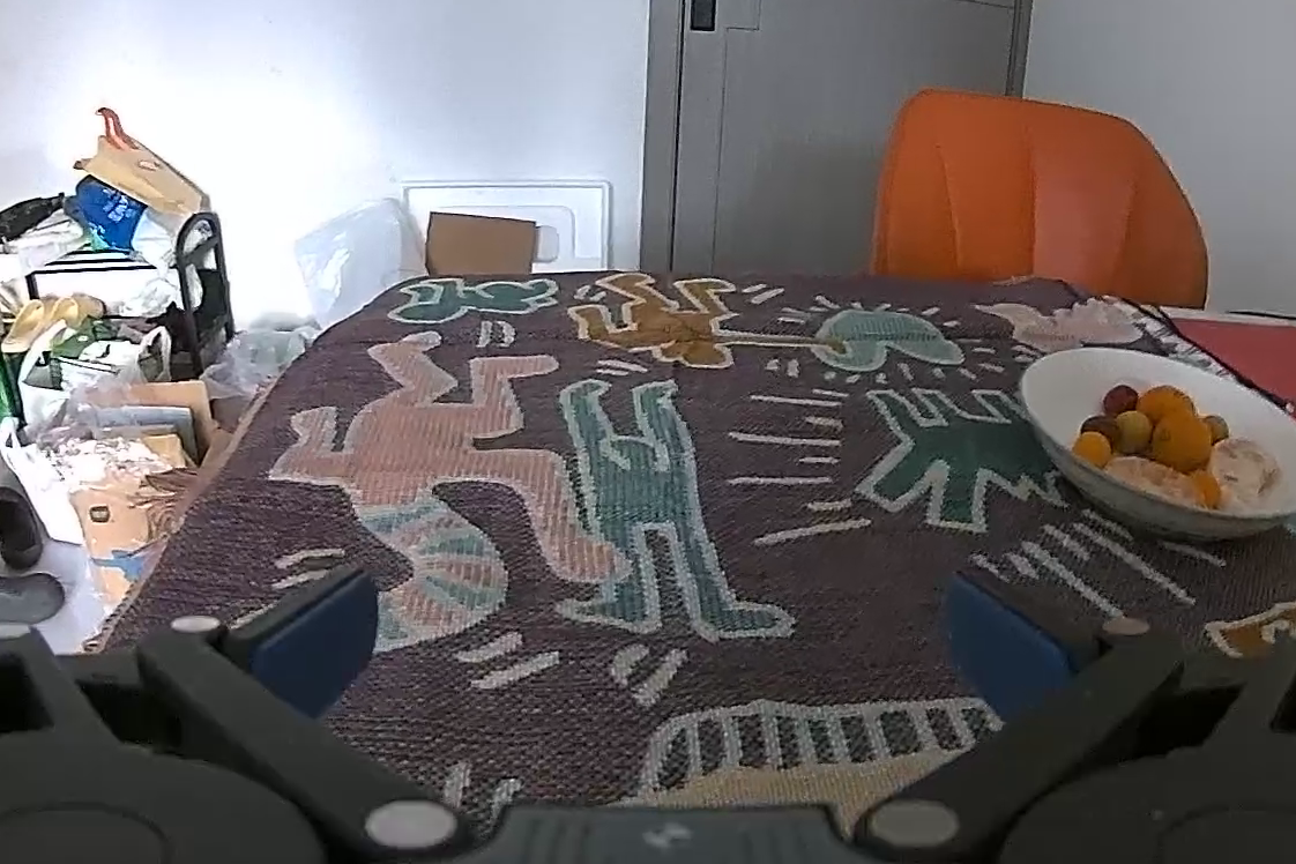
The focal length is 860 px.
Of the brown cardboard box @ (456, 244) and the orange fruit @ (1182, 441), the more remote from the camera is the brown cardboard box.
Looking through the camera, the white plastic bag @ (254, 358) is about 1685 mm away.
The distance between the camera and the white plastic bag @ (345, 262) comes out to 1703 mm.
